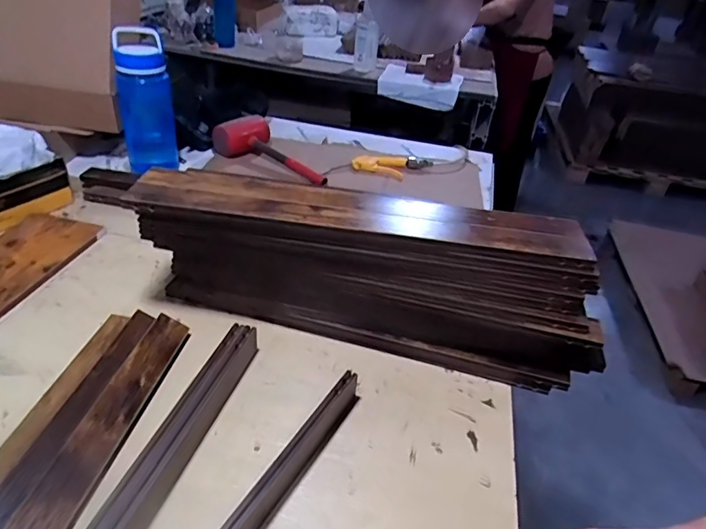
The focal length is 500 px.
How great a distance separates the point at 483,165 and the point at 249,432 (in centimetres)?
99.1

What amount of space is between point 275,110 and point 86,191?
1448 mm

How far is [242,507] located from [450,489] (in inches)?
8.68

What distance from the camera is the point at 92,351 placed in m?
0.630

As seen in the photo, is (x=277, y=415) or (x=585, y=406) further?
(x=585, y=406)

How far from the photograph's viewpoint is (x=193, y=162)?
3.969ft

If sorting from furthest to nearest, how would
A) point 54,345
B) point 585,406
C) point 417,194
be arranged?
1. point 585,406
2. point 417,194
3. point 54,345

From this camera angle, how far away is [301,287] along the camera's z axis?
658mm

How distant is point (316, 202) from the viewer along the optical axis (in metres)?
0.629

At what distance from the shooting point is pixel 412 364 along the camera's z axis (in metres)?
0.687

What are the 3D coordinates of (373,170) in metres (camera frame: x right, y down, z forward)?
(0.049, -0.225, 1.205)

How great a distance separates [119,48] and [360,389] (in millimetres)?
825

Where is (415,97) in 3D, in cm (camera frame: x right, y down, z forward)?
(23.1, -61.7, 185.4)

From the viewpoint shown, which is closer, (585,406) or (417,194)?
(417,194)

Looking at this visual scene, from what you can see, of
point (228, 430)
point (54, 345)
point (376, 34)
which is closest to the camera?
point (228, 430)

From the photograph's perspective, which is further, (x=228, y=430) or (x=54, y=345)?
(x=54, y=345)

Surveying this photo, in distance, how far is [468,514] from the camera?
0.529 metres

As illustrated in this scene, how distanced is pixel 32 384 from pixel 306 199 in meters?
0.402

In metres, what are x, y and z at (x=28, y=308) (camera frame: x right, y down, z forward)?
(-0.461, 0.062, 0.713)

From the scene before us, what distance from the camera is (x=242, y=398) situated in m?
0.606

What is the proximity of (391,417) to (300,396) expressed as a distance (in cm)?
11.7

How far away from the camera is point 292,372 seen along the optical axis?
2.147 feet

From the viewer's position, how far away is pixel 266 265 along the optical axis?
2.117ft
